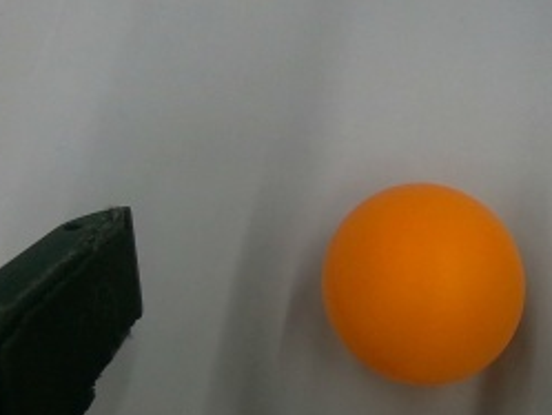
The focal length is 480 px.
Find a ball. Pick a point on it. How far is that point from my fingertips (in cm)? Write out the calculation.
Where the fingertips would meet: pixel (371, 225), depth ≈ 11.4 cm
Ball: pixel (424, 285), depth ≈ 8.4 cm
Ahead = object depth - fingertip depth = 8.4 - 11.4 = -3.0 cm
Right of the fingertips ≈ 0.7 cm
Down from the fingertips ≈ 0.9 cm
Distance = √(ahead² + right² + down²) = √((-3.0)² + 0.7² + 0.9²) = 3.2 cm
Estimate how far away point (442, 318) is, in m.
0.08
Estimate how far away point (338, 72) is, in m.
0.14
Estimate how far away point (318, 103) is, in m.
0.14
